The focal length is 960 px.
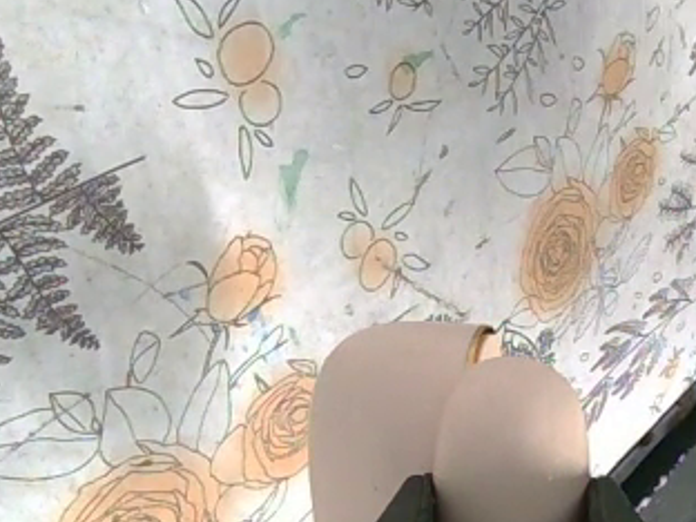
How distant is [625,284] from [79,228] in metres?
0.198

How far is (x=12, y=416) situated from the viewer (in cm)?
17.5

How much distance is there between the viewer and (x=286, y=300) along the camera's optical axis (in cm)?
21.3

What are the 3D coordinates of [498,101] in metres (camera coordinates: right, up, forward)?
(0.039, 0.040, 0.245)

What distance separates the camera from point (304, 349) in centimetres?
22.0

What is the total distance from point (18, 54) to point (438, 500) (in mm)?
93

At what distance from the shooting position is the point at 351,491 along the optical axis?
6.00 inches

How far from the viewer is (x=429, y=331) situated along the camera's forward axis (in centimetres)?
15.8

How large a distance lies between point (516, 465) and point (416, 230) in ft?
0.375

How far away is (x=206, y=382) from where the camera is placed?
202 mm

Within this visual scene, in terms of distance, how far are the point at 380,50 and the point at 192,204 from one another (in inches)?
2.16

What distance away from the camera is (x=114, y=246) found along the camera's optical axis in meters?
0.181

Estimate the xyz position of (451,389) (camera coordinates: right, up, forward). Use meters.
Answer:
(0.016, -0.020, 0.147)

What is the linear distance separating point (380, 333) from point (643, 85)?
0.563 ft

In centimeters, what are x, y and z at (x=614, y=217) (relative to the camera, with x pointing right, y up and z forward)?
(8.5, 1.4, 30.1)

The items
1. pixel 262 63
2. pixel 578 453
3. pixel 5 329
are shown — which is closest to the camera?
pixel 578 453

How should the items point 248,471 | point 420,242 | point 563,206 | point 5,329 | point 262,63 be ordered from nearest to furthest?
point 5,329, point 262,63, point 248,471, point 420,242, point 563,206

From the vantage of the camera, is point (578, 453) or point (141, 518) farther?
point (141, 518)

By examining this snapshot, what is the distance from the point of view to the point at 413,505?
125 mm

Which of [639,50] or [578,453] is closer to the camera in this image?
[578,453]

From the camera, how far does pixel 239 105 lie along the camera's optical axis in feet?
0.630

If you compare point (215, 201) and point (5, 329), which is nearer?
point (5, 329)

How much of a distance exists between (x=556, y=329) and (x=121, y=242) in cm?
15.4
